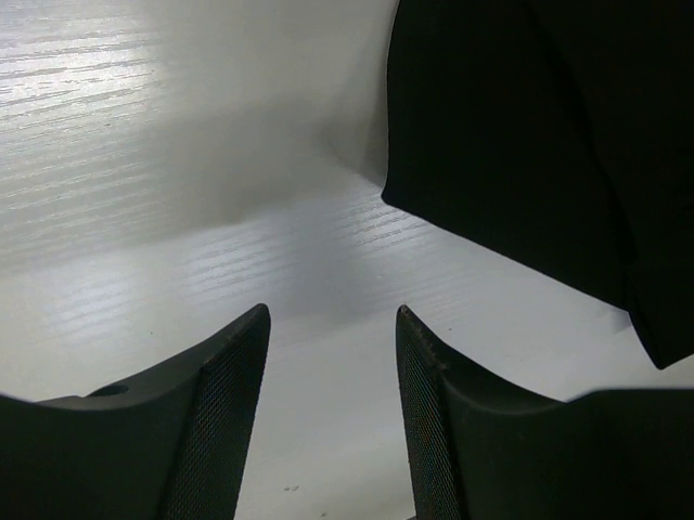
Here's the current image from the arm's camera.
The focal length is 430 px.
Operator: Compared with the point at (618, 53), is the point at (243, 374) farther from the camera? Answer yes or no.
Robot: No.
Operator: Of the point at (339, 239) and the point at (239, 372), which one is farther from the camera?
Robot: Of the point at (239, 372) and the point at (339, 239), the more remote from the camera is the point at (339, 239).
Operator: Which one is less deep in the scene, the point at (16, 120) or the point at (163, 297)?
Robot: Of the point at (16, 120) and the point at (163, 297), nearest the camera position is the point at (16, 120).
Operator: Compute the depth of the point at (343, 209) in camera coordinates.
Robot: Seen from the camera, the point at (343, 209) lies at a depth of 19.3 centimeters.
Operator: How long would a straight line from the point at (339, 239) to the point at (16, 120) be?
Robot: Going straight from the point at (339, 239) to the point at (16, 120) covers 12.8 centimeters.
